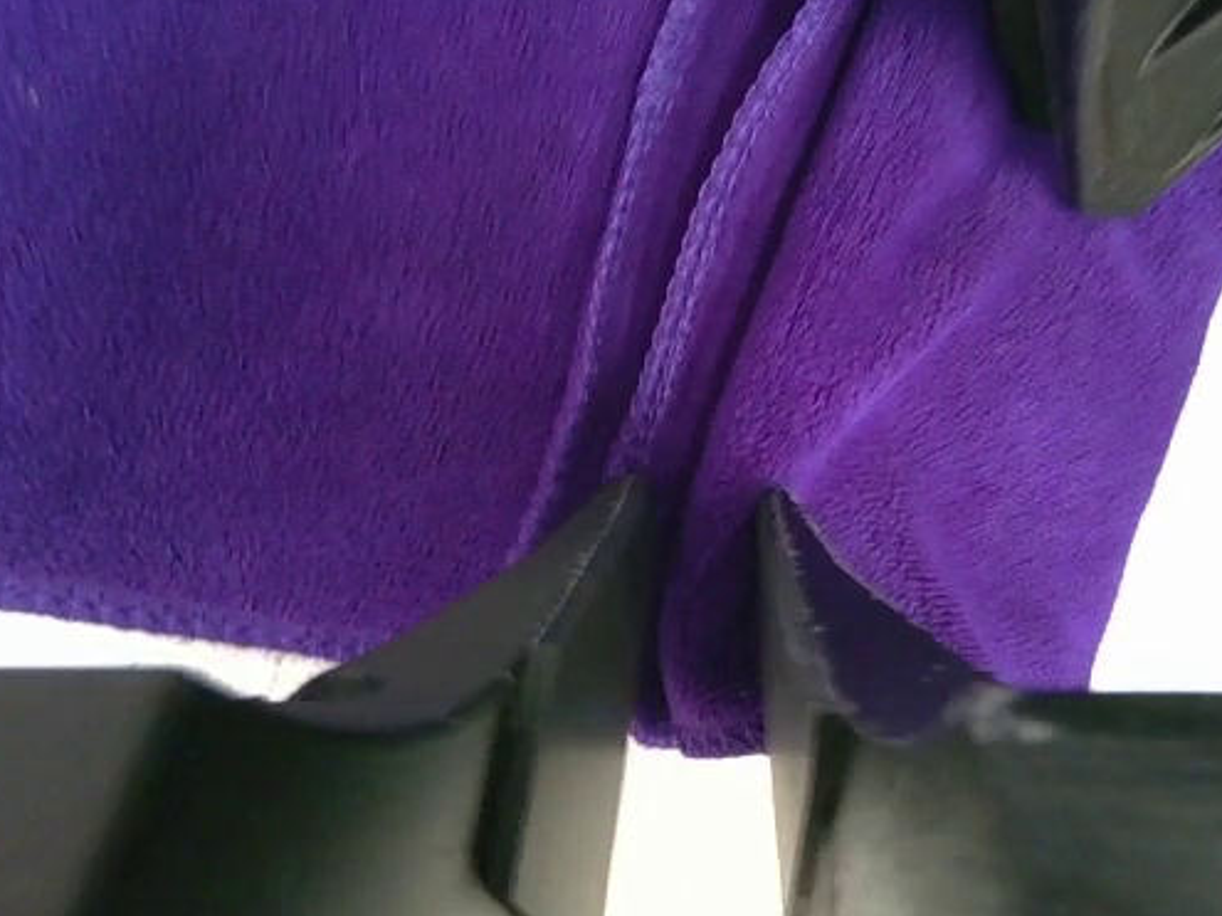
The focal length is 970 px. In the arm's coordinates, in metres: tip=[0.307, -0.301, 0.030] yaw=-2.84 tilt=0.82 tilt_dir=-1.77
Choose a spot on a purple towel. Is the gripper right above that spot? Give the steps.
Purple towel: pixel (435, 161)
Spot straight below the gripper: (697, 507)
Offset right in the image ~ -0.034 m
Offset up in the image ~ 0.051 m
Image right, in the arm's axes = (cos(yaw), sin(yaw)) = (cos(-2.84), sin(-2.84)) = (-0.955, -0.297)
Image up, in the arm's axes = (-sin(yaw), cos(yaw)) = (0.297, -0.955)
Move = offset right * image right + offset up * image up = -0.034 * (-0.955, -0.297) + 0.051 * (0.297, -0.955) = (0.048, -0.039) m
Target = tip + move = (0.307, -0.301) + (0.048, -0.039) = (0.355, -0.340) m
Distance to move = sqrt(0.048**2 + (-0.039)**2) = 0.062 m
Lined up (within 0.02 m)? 0.062 >= 0.02, so no
